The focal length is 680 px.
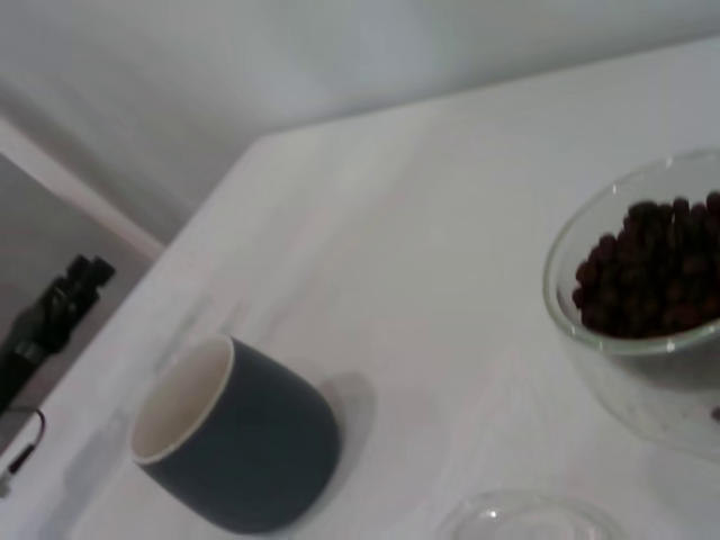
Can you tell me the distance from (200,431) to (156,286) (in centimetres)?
44.9

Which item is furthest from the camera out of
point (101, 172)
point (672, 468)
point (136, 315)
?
point (101, 172)

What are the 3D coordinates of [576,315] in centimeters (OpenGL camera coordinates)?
(7.2, -1.5, -23.5)

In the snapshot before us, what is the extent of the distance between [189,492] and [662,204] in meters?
0.254

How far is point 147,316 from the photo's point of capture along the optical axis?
0.705 meters

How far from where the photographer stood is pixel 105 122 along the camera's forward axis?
1.076 meters

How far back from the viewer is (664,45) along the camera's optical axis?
0.426 metres

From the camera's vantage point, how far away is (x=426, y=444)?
0.334 meters

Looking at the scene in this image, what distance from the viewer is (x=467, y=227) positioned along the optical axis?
0.427m

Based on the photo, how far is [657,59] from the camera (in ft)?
1.343

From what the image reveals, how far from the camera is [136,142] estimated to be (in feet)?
3.504

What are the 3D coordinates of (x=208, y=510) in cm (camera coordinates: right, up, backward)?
(-8.1, -12.2, -35.1)

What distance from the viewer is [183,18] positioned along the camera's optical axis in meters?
0.709

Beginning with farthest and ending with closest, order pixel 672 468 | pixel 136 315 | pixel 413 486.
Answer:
pixel 136 315, pixel 413 486, pixel 672 468

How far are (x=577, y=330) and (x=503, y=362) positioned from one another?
114 millimetres

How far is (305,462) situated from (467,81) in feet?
1.131

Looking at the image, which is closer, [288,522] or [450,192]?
[288,522]

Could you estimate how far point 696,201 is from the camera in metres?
0.245

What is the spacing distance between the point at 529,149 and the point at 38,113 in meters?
1.033

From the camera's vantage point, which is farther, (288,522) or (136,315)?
(136,315)

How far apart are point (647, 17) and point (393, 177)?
20.7 centimetres

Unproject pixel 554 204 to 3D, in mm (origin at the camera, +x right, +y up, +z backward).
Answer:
(105, 38, -386)

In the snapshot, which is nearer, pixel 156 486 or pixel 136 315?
pixel 156 486
